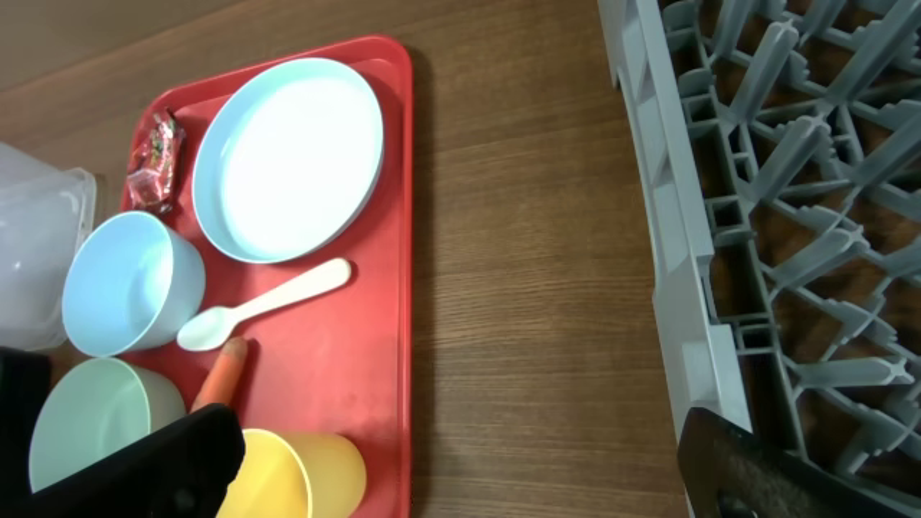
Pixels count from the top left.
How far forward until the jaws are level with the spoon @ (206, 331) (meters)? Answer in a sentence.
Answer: Along where the gripper points, the separation between its tips and the spoon @ (206, 331) is 0.24 meters.
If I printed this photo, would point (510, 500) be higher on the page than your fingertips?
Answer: No.
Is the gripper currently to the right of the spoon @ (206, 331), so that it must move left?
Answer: yes
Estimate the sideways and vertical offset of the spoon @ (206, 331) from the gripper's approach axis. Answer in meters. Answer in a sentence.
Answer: In the tool frame, pointing the fingers straight at the spoon @ (206, 331) calls for a shift of 0.20 meters left and 0.14 meters down.
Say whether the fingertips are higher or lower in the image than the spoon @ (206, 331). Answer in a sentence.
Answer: The fingertips are lower in the image.
